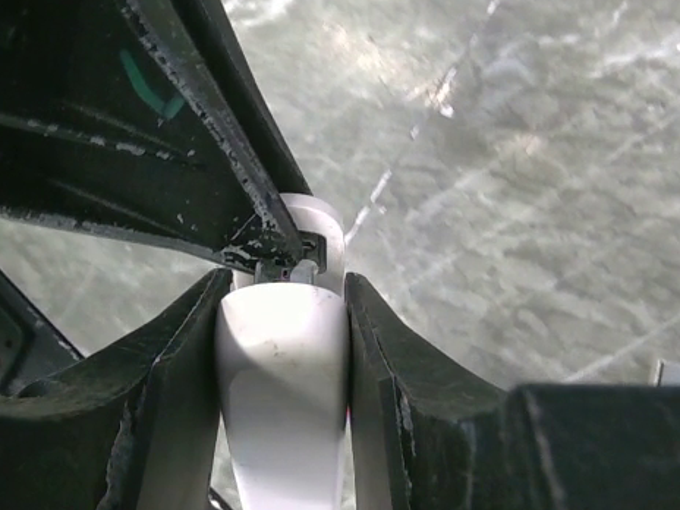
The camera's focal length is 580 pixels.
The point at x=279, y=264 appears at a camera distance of 14cm.
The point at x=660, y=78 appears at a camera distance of 26cm.
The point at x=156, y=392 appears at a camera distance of 8cm.
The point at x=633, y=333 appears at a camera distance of 27cm.
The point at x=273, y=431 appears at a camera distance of 13cm.
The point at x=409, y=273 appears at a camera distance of 30cm.
